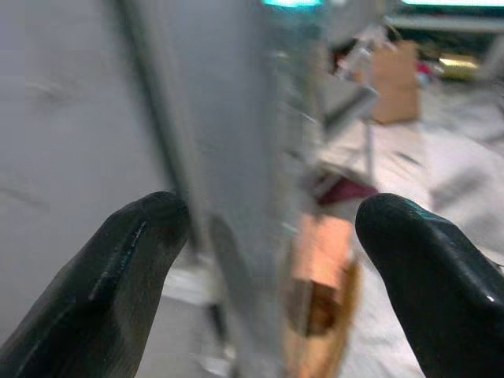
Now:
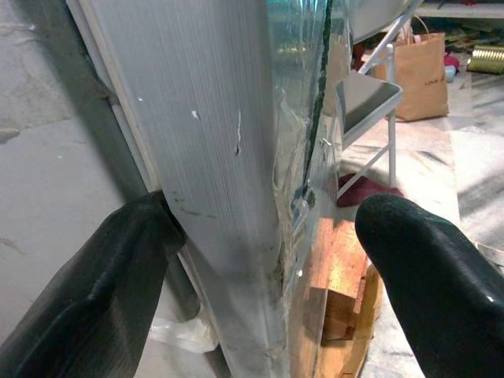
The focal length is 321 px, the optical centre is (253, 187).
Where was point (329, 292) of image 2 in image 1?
[314, 285]
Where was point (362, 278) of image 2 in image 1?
[344, 271]
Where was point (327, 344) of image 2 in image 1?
[310, 334]
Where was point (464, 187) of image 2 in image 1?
[437, 187]
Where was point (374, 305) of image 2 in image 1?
[353, 296]
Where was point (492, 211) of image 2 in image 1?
[461, 207]
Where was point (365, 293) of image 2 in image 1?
[347, 285]
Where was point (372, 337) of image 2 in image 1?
[353, 327]
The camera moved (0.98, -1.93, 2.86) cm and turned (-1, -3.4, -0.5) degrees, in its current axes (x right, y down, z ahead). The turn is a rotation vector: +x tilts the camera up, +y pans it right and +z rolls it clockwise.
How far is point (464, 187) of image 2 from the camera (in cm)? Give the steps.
Match in image 1: (437, 187)
Lens distortion: small
With the camera's turn undone = (437, 187) rotated by (1, 3.4, 0.5) degrees = (463, 183)
Shift in y = 183 - 187 = -4 px, too small to triangulate
Depth by eye: about 106.9 cm
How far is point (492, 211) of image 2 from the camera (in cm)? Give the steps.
Match in image 1: (461, 207)
Lens distortion: small
With the camera's turn undone = (461, 207) rotated by (1, 3.4, 0.5) degrees = (489, 204)
Shift in y = 204 - 211 = -7 px, too small to triangulate
Depth by eye: about 99.4 cm
